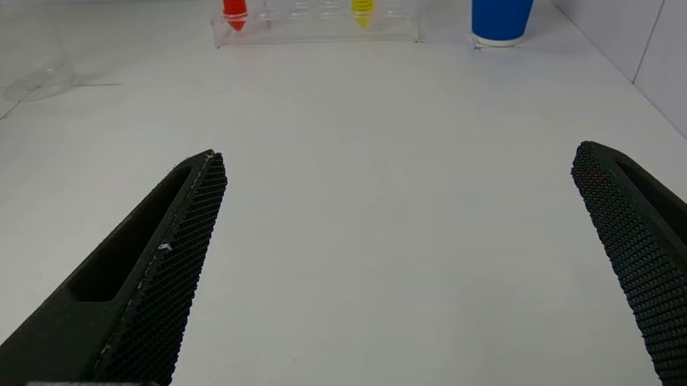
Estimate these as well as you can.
The surface at (261, 104) is at a depth of 17.0 inches.
From the viewpoint of this photo, the surface at (496, 238) is 11.4 inches away.
The picture puts the surface at (644, 143) at a depth of 14.1 inches.
